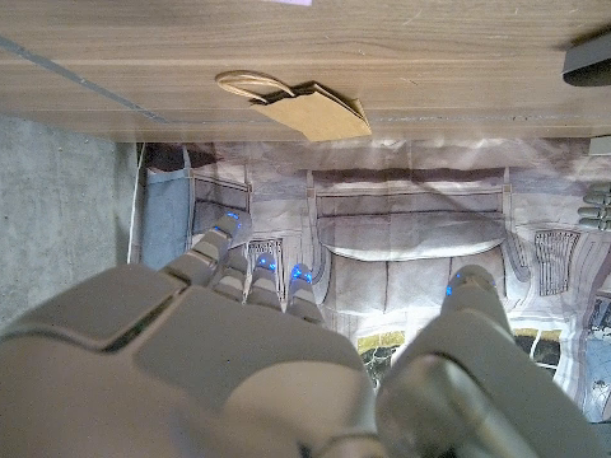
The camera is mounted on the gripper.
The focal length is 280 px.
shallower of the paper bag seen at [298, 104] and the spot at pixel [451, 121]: The paper bag seen at [298, 104]
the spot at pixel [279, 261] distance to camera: 84.9 cm
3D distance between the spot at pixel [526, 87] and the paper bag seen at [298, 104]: 28.9 cm
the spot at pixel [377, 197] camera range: 78.0 cm
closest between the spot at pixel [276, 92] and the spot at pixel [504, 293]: The spot at pixel [276, 92]
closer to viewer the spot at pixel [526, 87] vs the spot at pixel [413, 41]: The spot at pixel [413, 41]
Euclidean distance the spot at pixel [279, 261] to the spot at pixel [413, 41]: 66.9 cm
